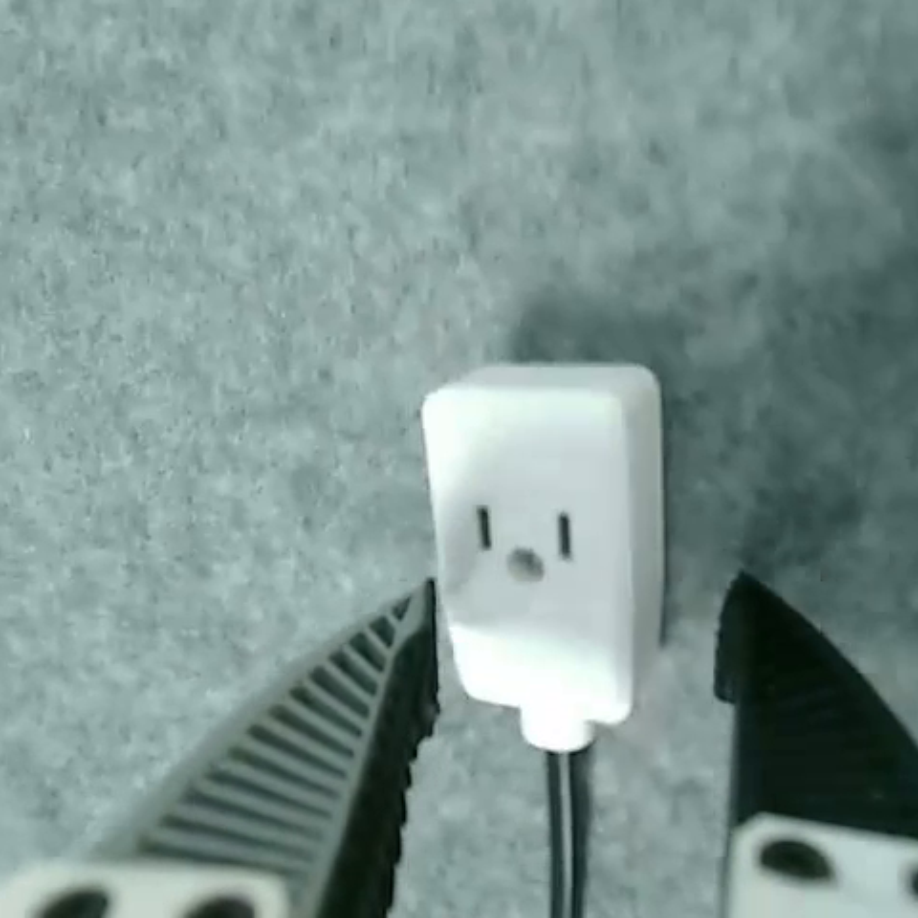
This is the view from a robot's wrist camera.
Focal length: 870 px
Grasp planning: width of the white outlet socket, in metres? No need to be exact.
roughly 0.04 m
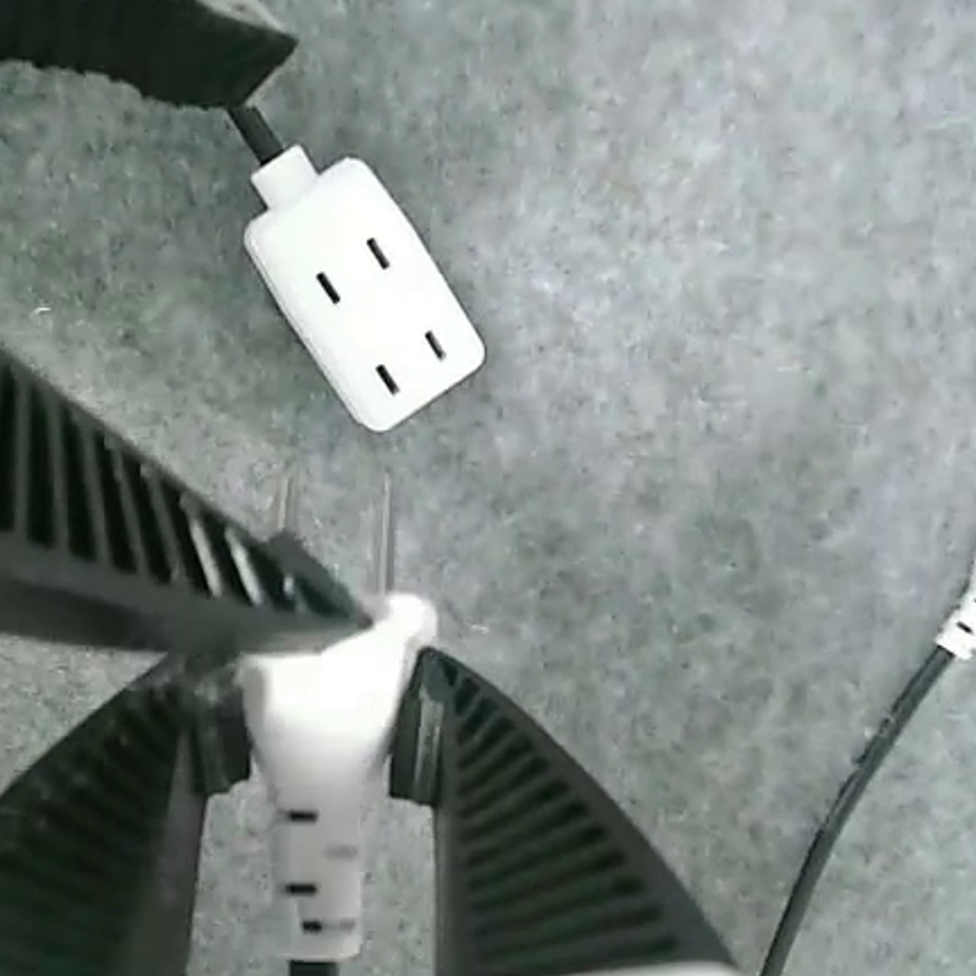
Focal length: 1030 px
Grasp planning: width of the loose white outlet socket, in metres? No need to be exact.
roughly 0.03 m
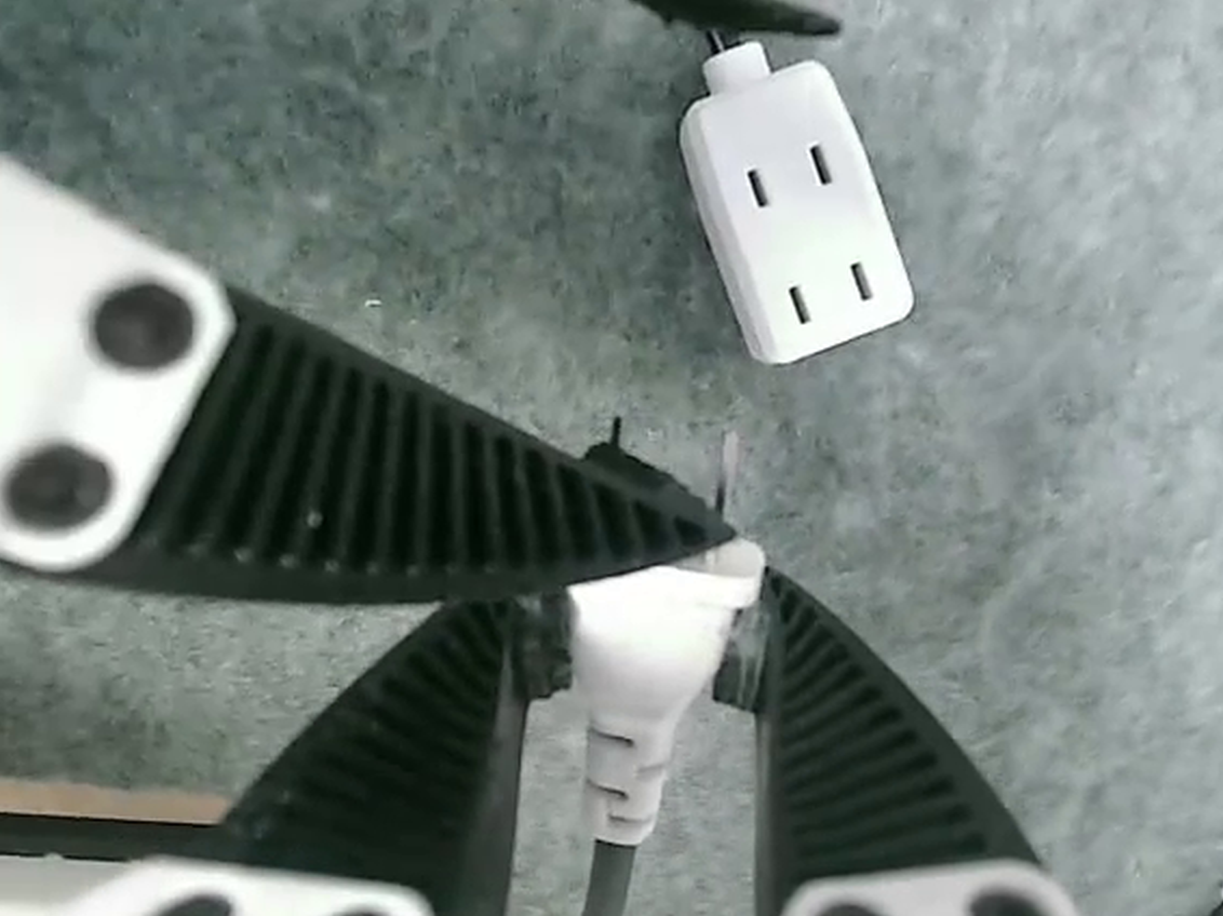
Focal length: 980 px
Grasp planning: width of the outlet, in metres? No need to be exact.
roughly 0.03 m
